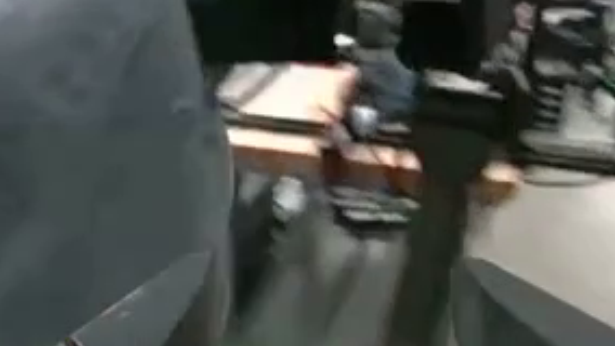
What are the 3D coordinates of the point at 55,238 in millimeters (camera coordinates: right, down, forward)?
(-80, 21, 218)

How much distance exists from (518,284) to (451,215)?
509 millimetres

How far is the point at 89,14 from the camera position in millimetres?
220

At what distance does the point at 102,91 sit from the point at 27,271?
61 mm

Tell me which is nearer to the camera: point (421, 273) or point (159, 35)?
point (159, 35)

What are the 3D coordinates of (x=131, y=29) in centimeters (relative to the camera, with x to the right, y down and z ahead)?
(-5.7, -4.6, 22.4)

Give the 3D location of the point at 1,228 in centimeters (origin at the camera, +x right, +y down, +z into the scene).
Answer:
(-9.6, 1.7, 21.4)

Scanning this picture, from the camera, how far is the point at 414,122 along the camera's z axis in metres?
0.60

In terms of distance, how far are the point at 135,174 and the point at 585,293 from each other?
279.4cm

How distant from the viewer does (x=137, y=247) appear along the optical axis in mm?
224

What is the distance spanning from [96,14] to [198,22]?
45mm

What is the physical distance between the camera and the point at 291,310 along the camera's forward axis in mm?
2371

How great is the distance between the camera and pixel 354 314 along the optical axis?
2447mm

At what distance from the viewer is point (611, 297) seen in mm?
2724

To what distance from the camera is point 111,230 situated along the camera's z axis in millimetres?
223

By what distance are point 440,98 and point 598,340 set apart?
52.6 centimetres

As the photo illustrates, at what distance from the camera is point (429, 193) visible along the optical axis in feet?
1.97

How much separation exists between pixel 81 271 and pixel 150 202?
31mm

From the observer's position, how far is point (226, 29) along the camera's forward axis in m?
0.26
